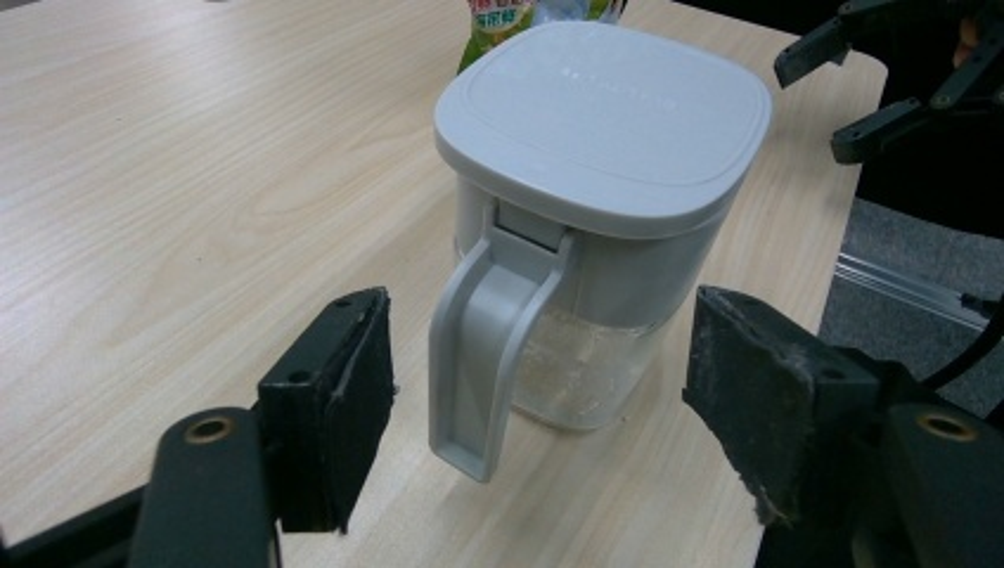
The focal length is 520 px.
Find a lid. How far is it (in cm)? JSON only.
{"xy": [600, 124], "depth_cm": 12.4}
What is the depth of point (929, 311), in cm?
110.9
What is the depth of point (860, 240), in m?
1.223
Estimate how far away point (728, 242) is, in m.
0.268
